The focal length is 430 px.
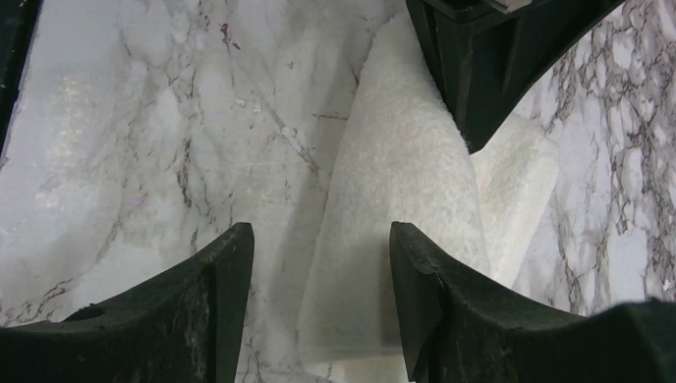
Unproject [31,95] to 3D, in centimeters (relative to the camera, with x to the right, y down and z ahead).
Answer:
(-12.4, -3.9, 17.0)

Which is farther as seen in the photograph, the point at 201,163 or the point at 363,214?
the point at 201,163

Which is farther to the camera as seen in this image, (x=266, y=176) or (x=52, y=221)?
(x=266, y=176)

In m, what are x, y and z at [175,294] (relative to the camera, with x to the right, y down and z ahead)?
(-0.032, 0.020, 0.085)

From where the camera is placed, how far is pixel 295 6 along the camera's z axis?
21.8cm

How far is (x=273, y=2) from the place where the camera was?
0.21m

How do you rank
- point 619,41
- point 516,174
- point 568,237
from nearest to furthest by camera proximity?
point 516,174 < point 568,237 < point 619,41

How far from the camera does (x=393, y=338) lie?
15.6 cm

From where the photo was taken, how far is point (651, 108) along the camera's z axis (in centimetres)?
31.9

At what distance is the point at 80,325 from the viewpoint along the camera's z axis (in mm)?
63

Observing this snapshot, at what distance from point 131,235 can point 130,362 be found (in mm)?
130

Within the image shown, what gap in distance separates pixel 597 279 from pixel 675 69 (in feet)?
0.65

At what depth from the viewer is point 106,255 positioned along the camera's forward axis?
174 millimetres

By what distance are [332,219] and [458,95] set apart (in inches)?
2.84

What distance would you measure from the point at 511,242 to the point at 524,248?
0.034 feet

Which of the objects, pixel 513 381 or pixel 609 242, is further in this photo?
pixel 609 242

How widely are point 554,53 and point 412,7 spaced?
6.2cm

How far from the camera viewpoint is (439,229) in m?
0.16

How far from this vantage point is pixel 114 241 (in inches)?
6.92

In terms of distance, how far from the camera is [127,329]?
6.2 cm

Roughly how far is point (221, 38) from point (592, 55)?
261 mm

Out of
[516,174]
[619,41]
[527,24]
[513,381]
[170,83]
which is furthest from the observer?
[619,41]

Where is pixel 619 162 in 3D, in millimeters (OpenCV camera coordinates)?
(200, -21, 297)
